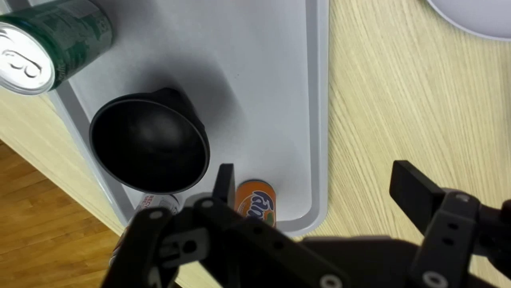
(1) Before grasping, the arm should get the black bowl @ (x=149, y=144) into the image centre. Should the camera yaw right or left?
Solution: left
(2) To push the black bowl @ (x=149, y=144) off the nearer of the photo's left and right edges, which side of it do I poke, right or left?
Solution: right
